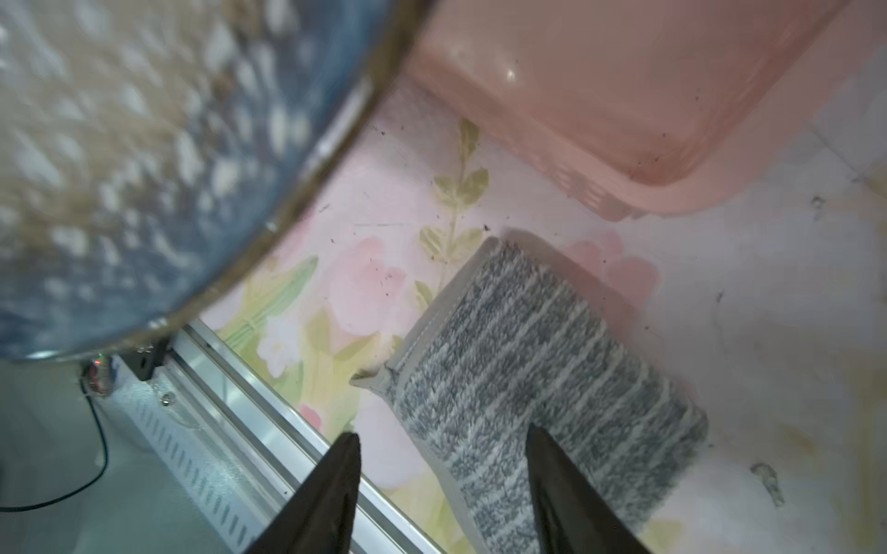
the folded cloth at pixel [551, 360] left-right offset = right by 49 millimetres
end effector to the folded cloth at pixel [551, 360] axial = 45 millimetres
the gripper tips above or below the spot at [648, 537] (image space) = above
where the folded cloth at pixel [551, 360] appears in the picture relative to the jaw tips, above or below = above
